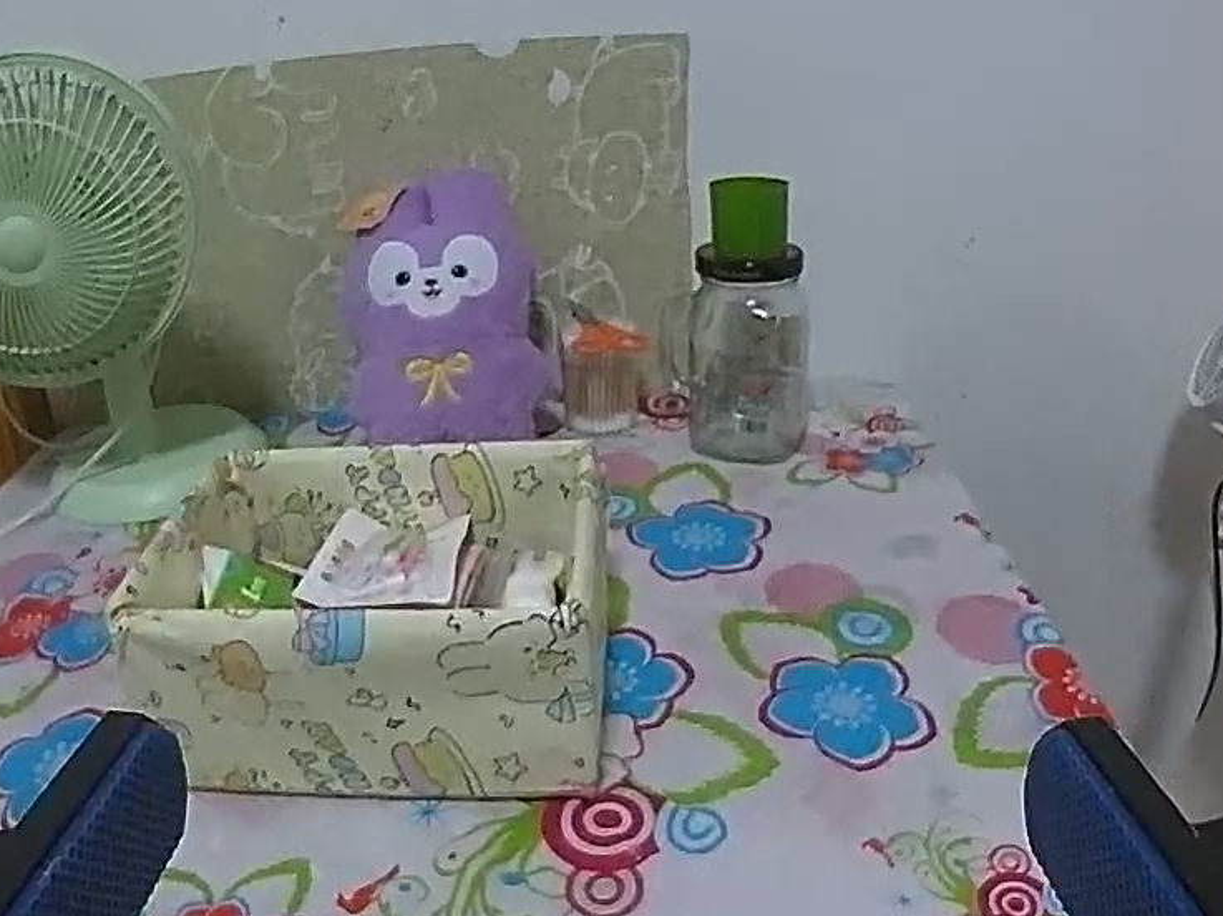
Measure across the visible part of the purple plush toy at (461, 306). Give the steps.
Real size ≈ 13.4 cm
Edge pixels: (343, 315), (530, 301)
Size in the image = √((530 - 343)² + (315 - 301)²) = 188 px
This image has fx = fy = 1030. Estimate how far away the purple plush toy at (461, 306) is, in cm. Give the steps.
Depth = focal length × real size / size in the image = 1030 × 13.4 / 188 = 73.4 cm
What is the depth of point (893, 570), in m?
0.566
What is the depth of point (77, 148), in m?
0.527
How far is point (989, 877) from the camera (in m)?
0.353
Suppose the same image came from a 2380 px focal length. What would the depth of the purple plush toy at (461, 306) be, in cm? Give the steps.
Depth = focal length × real size / size in the image = 2380 × 13.4 / 188 = 169.6 cm
